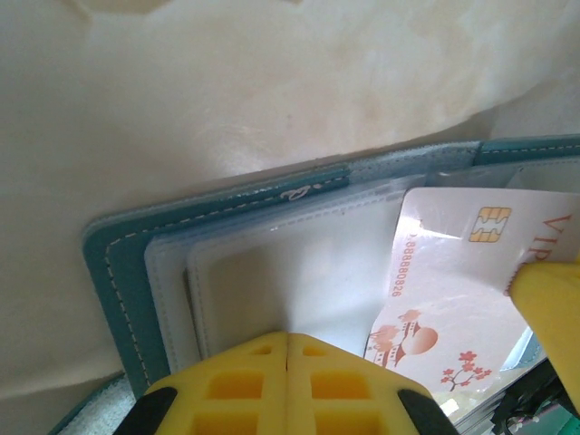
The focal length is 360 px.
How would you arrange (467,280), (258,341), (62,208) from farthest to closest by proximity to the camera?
(467,280) > (258,341) > (62,208)

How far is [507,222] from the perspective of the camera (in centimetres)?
9.8

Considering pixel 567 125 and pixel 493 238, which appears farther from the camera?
pixel 567 125

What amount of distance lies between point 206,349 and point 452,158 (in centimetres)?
8.1

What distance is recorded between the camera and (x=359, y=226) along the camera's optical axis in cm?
8.7

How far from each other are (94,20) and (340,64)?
0.147 feet

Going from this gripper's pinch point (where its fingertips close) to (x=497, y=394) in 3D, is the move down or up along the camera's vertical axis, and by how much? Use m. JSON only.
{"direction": "down", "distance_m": 0.110}

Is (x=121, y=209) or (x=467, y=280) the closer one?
(x=121, y=209)

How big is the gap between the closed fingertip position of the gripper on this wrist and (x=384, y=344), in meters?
0.041

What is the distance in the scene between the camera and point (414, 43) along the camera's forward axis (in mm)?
80

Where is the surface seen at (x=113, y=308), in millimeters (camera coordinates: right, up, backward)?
(-34, -17, -70)

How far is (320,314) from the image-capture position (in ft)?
0.314

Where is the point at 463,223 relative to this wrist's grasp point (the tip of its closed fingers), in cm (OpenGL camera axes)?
(4.8, 3.4, -0.3)

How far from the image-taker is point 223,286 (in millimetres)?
75

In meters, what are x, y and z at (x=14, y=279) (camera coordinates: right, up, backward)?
(-0.047, -0.010, -0.062)

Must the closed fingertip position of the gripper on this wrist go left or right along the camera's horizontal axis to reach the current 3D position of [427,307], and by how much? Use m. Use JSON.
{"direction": "right", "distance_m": 0.045}

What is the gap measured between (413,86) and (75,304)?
0.089 metres

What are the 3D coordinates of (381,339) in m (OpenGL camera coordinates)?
(0.032, -0.039, -0.116)

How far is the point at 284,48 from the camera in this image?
66 millimetres

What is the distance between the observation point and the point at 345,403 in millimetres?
60

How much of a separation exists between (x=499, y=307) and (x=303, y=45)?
4.15 inches

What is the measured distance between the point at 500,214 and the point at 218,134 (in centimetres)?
7.8

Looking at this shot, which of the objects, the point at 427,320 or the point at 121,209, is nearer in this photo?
the point at 121,209

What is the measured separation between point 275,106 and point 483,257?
77mm

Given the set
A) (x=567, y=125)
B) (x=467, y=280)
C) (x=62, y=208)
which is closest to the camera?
(x=62, y=208)

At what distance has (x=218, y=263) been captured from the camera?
0.237ft

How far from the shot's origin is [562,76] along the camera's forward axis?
0.375ft
